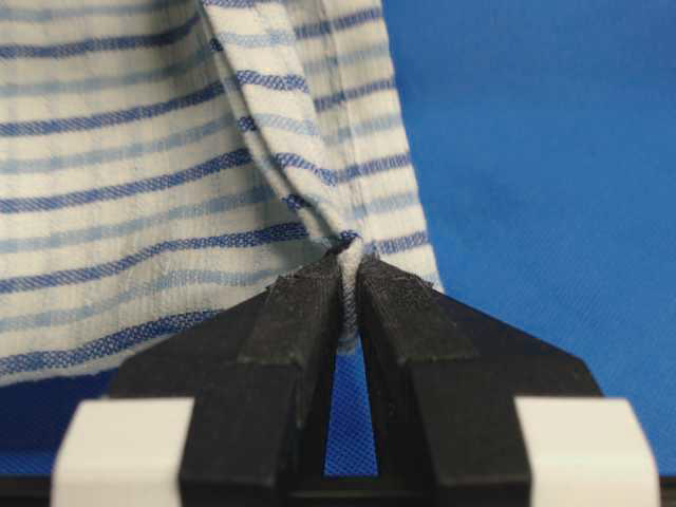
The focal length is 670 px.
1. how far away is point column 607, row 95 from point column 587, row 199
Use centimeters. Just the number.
3.8
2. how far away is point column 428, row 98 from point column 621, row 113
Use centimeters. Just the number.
6.3
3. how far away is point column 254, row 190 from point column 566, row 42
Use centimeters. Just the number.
12.0
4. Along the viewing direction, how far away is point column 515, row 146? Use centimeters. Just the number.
21.6
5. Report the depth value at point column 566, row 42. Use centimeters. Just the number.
22.4
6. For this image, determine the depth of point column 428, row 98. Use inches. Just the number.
8.7
